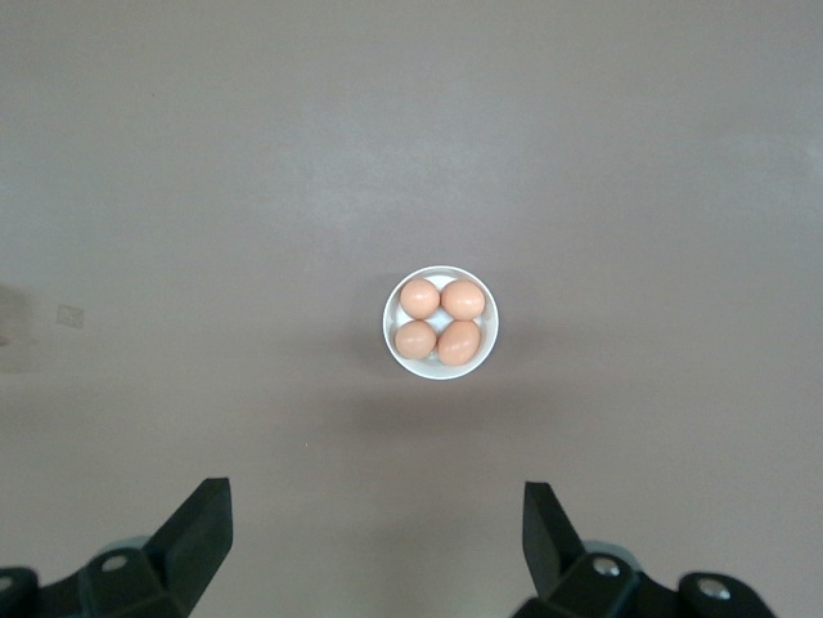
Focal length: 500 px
Prompt: How far off is the topmost egg located at column 461, row 296 from the fingertips in each gripper direction? (in m)
Response: right 0.062 meters, then up 0.034 meters, then forward 0.354 meters

Prompt: Current distance from fingertips to the brown egg located at column 458, row 344? (in m)
Response: 0.358 meters

Prompt: Advance the TCP 0.2 meters along its approach direction: would it remain short of the white bowl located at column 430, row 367? (yes/no)
Response: yes

Prompt: In the photo, does the white bowl appear to the left of the hand? (yes/no)
Response: no

